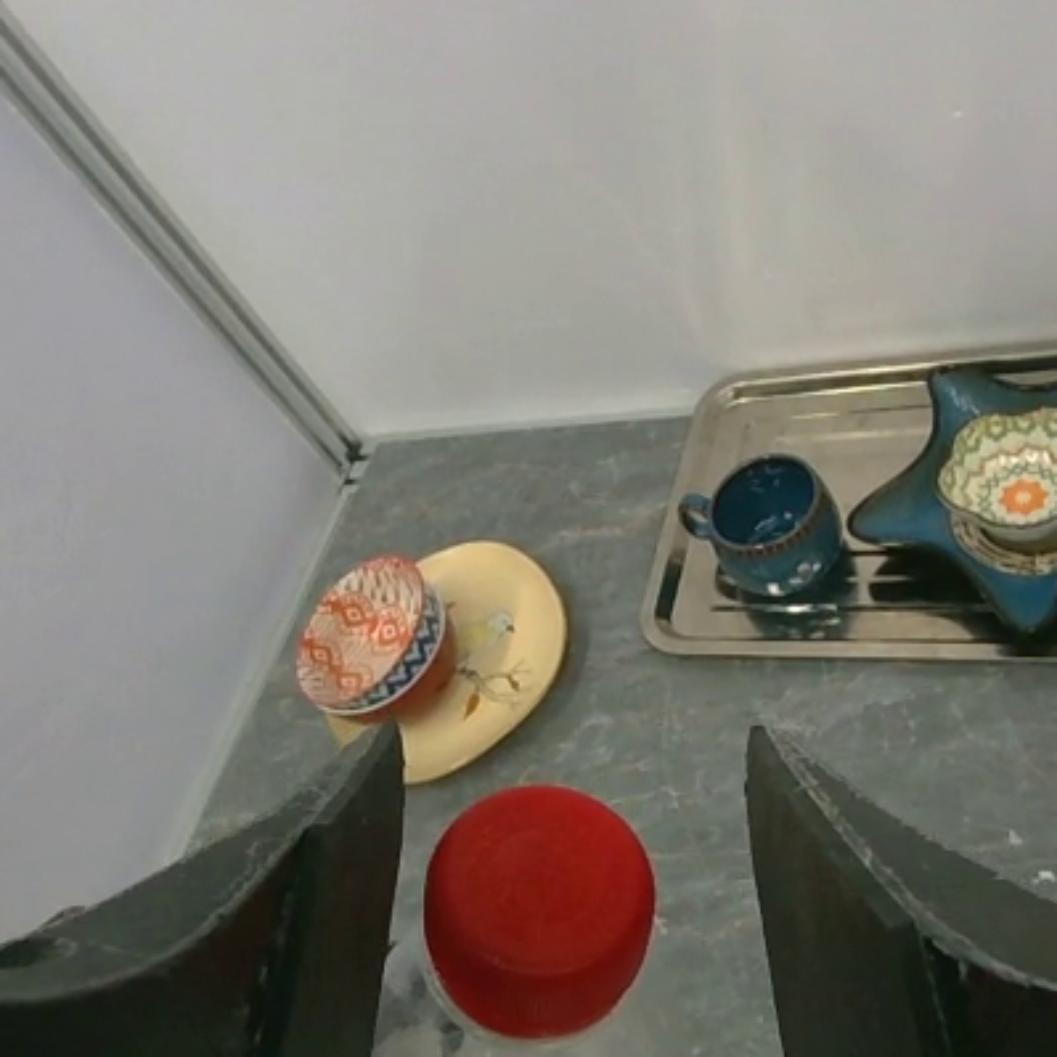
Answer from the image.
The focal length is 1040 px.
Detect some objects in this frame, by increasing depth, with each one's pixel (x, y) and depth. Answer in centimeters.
- dark blue mug: [772, 525]; 70.4 cm
- small floral bowl: [380, 639]; 76.0 cm
- yellow plate: [509, 618]; 77.4 cm

